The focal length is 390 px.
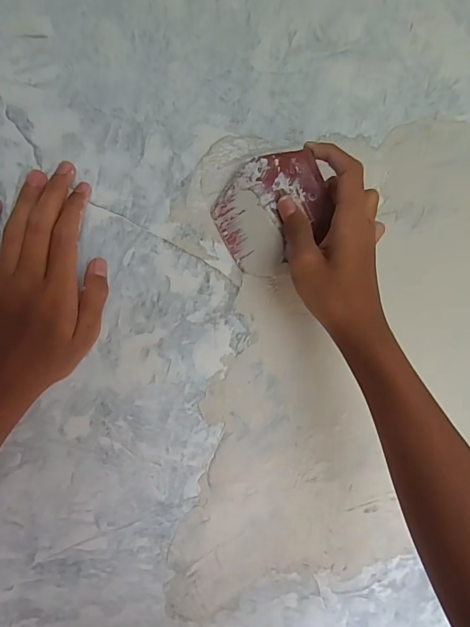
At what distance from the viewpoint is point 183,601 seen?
422 mm

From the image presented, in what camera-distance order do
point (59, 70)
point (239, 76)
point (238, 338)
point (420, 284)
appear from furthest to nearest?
point (420, 284) > point (238, 338) > point (239, 76) > point (59, 70)

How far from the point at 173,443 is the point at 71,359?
5.26 inches

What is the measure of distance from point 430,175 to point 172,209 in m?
0.25

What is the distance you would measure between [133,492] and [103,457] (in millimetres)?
48

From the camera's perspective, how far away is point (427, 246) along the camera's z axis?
39.3 centimetres

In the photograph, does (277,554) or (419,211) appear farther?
(277,554)

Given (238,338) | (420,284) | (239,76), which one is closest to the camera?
(239,76)

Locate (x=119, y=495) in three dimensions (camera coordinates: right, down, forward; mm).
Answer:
(-109, 173, 370)

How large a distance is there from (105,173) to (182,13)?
0.13 meters

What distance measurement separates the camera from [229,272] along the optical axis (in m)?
0.35

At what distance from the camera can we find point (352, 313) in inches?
11.41

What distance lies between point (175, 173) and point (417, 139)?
22.5 cm

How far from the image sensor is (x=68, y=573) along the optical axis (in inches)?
15.02

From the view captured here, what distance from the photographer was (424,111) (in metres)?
0.35

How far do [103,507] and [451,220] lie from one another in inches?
17.31

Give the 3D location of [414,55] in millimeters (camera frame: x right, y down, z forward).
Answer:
(158, -227, 342)

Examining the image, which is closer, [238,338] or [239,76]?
[239,76]

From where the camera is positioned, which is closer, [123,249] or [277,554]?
[123,249]

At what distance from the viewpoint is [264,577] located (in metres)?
0.44

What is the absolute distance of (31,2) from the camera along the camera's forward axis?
26.3 centimetres

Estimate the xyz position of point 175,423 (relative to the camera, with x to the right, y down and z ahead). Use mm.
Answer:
(-57, 104, 370)

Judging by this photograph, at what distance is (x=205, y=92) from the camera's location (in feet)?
1.01
